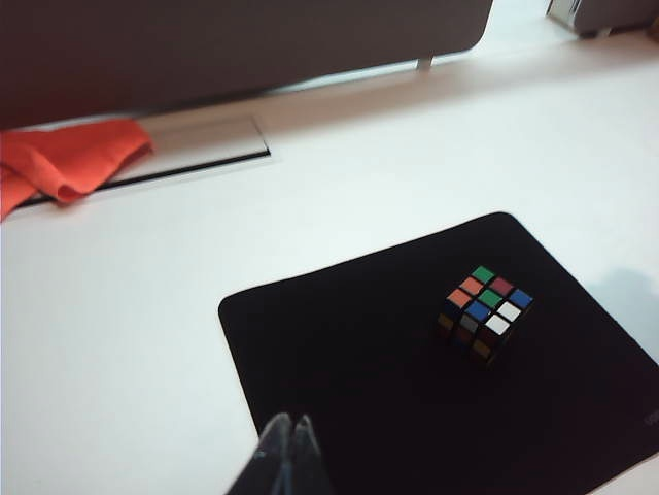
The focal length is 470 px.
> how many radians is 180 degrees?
180 degrees is pi radians, about 3.14.
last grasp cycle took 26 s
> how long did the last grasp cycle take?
26 s
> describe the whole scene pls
The view looks down at a white tabletop with a black rounded-corner mat, and a scrambled puzzle cube rests on the right part of the mat. A bright orange-red cloth lies at the left edge, and a long dark panel runs across the top. Dark gripper tips poke in at the bottom.
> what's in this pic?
A scrambled Rubik's cube sits on a black mat on a white table, with a bright orange-red cloth off to the left.
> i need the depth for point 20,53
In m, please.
Its depth is about 0.534 m.
